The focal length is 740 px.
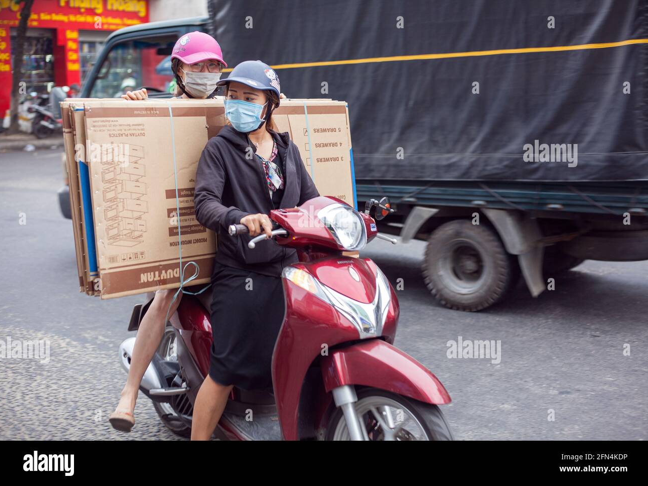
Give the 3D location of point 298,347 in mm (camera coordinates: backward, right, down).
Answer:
(-2635, -92, 373)

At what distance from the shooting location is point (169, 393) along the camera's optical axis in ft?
10.8

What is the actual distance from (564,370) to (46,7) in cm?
2229

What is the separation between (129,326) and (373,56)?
330 centimetres

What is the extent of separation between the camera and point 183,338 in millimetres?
3276

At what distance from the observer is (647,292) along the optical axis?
6.10 metres

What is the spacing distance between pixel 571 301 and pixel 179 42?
3854 mm

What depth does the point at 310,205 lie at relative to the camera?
2682 millimetres

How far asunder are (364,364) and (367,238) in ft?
1.87

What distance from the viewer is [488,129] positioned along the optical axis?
5357 millimetres

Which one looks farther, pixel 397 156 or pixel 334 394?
pixel 397 156

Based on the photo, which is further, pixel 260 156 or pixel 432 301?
pixel 432 301

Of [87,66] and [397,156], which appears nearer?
[397,156]

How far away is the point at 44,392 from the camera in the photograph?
4.26 meters

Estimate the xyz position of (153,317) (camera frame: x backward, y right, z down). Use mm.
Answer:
(-3210, -743, 325)

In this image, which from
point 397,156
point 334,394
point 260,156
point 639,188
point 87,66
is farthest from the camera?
point 87,66

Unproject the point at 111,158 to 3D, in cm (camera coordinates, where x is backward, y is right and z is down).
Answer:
(-278, -80, -32)

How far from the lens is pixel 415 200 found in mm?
5862

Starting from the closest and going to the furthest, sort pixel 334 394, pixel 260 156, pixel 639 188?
pixel 334 394 < pixel 260 156 < pixel 639 188

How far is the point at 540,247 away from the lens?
554cm

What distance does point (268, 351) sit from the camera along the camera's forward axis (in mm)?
2879

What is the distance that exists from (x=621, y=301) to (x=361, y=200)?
7.41 feet

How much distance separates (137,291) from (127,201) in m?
0.36
